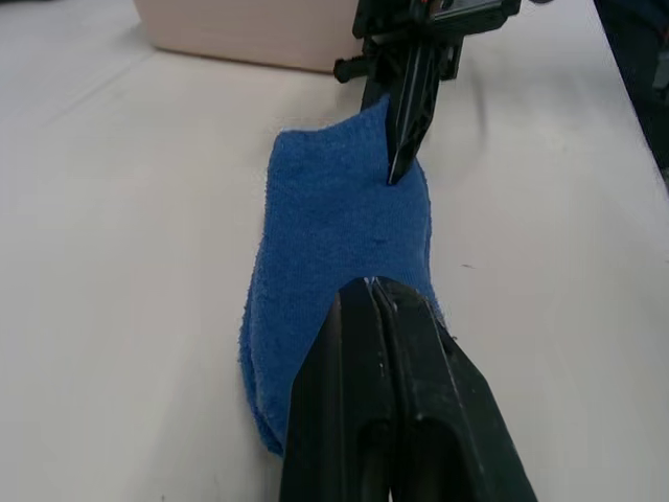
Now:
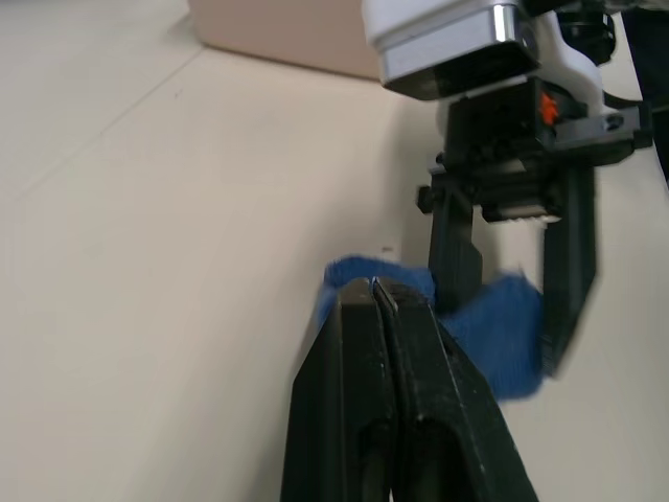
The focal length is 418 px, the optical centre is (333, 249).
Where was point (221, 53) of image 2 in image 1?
[172, 56]
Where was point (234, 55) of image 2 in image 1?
[186, 57]
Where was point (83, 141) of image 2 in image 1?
[4, 146]
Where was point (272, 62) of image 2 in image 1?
[226, 61]
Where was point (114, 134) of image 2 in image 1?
[41, 138]
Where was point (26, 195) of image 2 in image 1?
out of view
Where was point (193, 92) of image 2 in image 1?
[137, 93]
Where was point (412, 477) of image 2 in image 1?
on the gripper
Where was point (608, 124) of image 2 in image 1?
moved
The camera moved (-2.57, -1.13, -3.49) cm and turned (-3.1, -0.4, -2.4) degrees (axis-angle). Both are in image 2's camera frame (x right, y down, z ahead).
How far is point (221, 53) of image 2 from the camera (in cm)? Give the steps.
Match in image 1: (172, 56)
Lens distortion: small
Corrected for the turn = (172, 56) rotated by (3.1, 0.4, 2.4) degrees = (180, 22)
Parallax in x = 180 - 221 = -41 px
Pixels from centre = 180 - 333 = -153 px
Depth = (focal length * move right - pixels from centre * move ahead) / parallax = (418 * (-2.57) - (-153) * (-3.49)) / (-41) = (-1074.26 - 533.97) / (-41) = -1608.23 / (-41) = 39.2 cm
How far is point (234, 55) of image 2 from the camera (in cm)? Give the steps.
Match in image 1: (186, 57)
Lens distortion: small
Corrected for the turn = (186, 57) rotated by (3.1, 0.4, 2.4) degrees = (194, 23)
Parallax in x = 194 - 234 = -40 px
Pixels from centre = 194 - 333 = -139 px
Depth = (focal length * move right - pixels from centre * move ahead) / parallax = (418 * (-2.57) - (-139) * (-3.49)) / (-40) = (-1074.26 - 485.11) / (-40) = -1559.37 / (-40) = 39.0 cm
